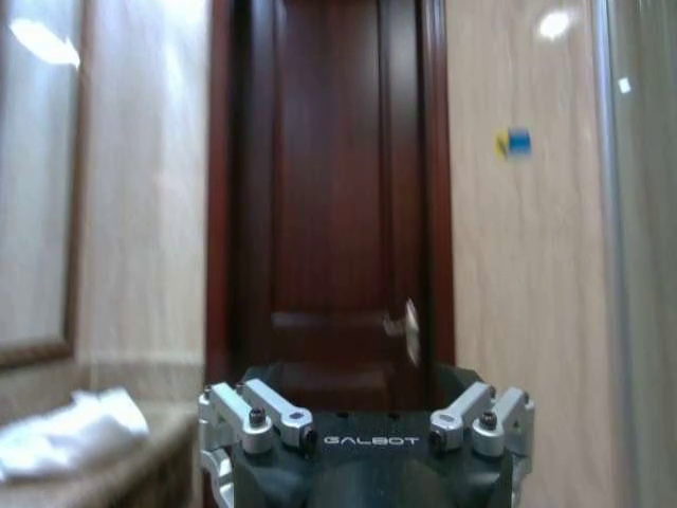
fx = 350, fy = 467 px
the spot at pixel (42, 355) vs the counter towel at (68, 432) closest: The counter towel at (68, 432)
